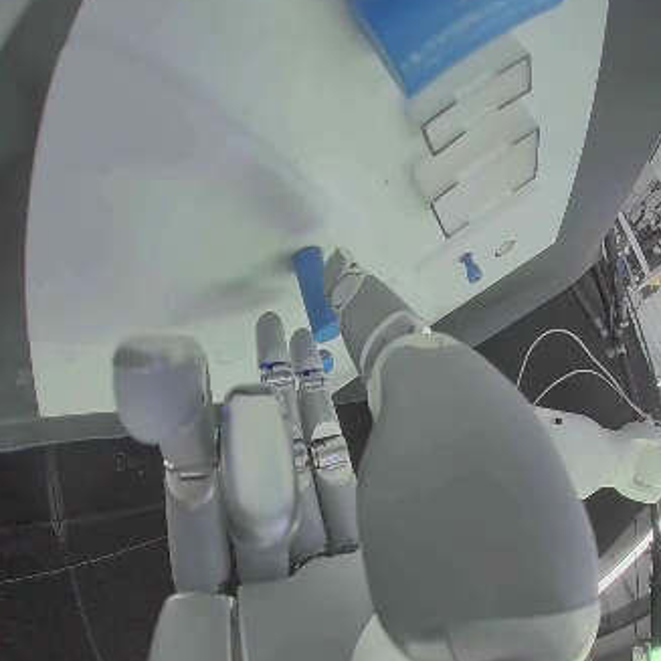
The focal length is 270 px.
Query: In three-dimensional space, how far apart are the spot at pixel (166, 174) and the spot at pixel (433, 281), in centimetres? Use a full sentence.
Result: The Euclidean distance from the spot at pixel (166, 174) to the spot at pixel (433, 281) measures 22 cm.
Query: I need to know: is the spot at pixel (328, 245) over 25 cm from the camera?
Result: No
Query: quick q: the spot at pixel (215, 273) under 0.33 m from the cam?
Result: Yes
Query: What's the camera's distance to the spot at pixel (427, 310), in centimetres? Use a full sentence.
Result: The spot at pixel (427, 310) lies at roughly 30 cm from the camera.
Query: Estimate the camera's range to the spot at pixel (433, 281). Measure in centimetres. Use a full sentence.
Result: The z-distance from the camera to the spot at pixel (433, 281) is 25 cm.
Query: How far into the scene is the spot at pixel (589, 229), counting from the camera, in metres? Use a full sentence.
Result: The spot at pixel (589, 229) lies at roughly 0.28 m from the camera.
